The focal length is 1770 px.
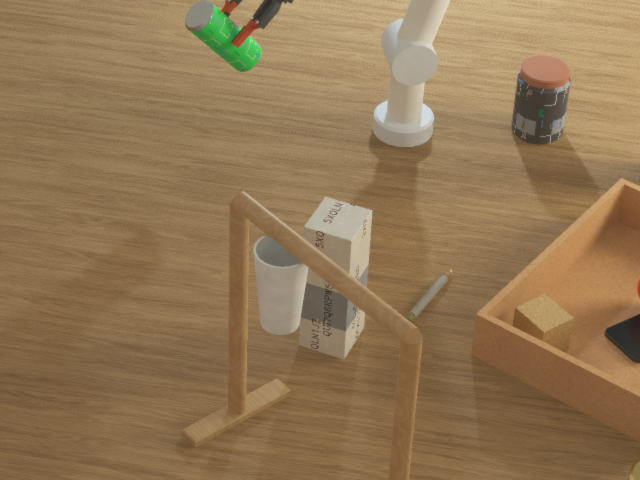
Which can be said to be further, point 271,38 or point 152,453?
point 271,38

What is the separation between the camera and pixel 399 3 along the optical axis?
318.0cm

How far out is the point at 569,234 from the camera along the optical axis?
2561 mm

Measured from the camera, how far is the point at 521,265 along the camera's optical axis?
262.1 cm

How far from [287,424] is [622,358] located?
485 millimetres

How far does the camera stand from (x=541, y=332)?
7.924ft

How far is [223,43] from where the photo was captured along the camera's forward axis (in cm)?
266.8

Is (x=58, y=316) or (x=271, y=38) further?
(x=271, y=38)

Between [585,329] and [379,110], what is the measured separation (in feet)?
1.826

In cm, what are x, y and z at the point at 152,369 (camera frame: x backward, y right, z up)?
(-241.8, -22.8, -17.6)

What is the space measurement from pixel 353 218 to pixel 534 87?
0.572 meters

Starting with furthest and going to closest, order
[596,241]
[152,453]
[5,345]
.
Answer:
[596,241], [5,345], [152,453]

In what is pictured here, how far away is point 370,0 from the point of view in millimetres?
3184

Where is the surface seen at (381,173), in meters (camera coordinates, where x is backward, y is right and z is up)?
(-2.783, 0.096, 0.104)

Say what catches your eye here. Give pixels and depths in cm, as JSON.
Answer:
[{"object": "jar", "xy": [541, 100], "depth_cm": 279.8}]

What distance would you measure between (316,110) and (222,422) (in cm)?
74.7

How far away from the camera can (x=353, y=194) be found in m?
2.739

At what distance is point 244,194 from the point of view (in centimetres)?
211.8
